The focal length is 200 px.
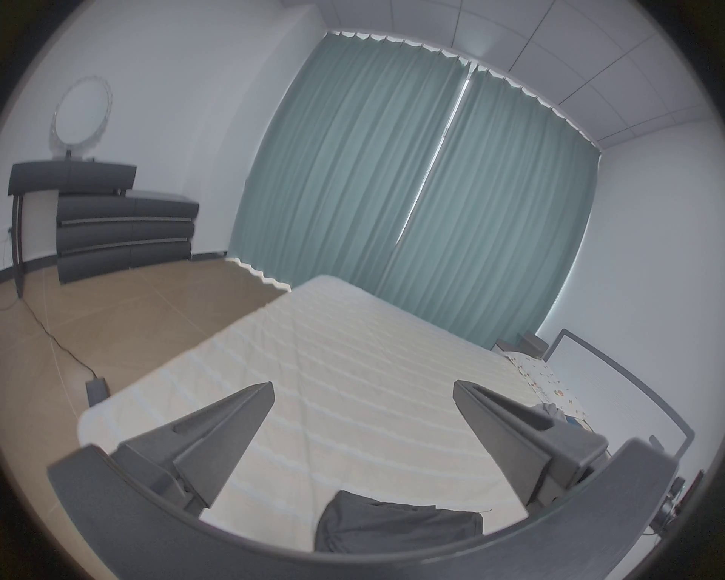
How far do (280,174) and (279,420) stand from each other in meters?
2.001

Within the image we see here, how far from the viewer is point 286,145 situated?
1575 millimetres

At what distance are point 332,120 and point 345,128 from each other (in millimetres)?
162

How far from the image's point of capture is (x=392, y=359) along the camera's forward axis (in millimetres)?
738

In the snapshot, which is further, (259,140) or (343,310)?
(259,140)

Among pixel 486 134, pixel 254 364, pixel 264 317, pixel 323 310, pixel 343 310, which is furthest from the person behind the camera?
pixel 486 134

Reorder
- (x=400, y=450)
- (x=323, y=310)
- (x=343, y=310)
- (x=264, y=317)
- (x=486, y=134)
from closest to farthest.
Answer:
(x=400, y=450), (x=264, y=317), (x=323, y=310), (x=343, y=310), (x=486, y=134)

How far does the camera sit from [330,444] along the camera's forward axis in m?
0.334

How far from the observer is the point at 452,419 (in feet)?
1.726

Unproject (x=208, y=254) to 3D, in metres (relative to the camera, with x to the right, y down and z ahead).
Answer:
(-1.553, -0.365, 1.674)

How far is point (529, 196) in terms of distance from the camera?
1.288 metres

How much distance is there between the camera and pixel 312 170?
62.83 inches

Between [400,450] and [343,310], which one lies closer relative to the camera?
[400,450]

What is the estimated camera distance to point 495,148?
1.253 meters

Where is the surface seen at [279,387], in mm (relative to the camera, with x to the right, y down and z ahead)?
(-191, 227, 411)

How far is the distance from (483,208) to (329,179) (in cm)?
135.5

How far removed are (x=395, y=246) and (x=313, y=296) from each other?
94.0cm

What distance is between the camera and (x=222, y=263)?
5.799ft

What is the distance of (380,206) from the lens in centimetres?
157.5

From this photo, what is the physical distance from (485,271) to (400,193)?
38.88 inches

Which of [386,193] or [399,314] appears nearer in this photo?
[399,314]

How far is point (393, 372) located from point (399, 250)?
1173 mm

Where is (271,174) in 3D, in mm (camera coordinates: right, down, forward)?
(-879, -1141, 1661)
